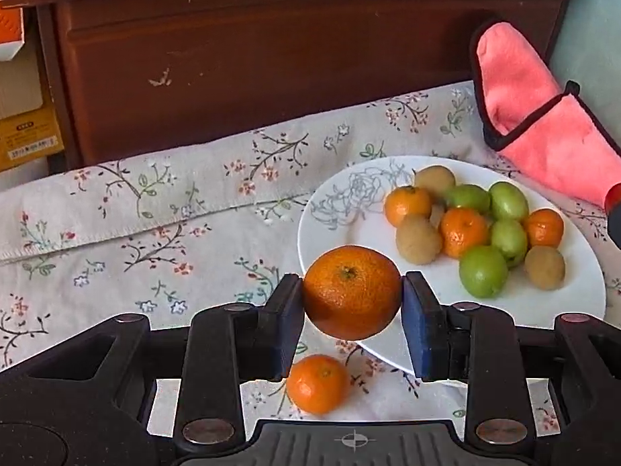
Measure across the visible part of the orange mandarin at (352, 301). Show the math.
True size: about 2.9 cm
Opposite edges: (352, 245), (352, 341)
Size in pixels = 341 - 245 = 96 px
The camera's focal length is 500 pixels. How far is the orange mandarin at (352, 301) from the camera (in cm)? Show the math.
Depth = focal length * true size / size in pixels = 500 * 2.9 / 96 = 15.1 cm
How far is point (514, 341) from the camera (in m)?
0.088
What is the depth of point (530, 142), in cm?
41.3
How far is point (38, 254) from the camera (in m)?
0.268
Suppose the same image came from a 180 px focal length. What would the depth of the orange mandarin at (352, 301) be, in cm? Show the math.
Depth = focal length * true size / size in pixels = 180 * 2.9 / 96 = 5.4 cm
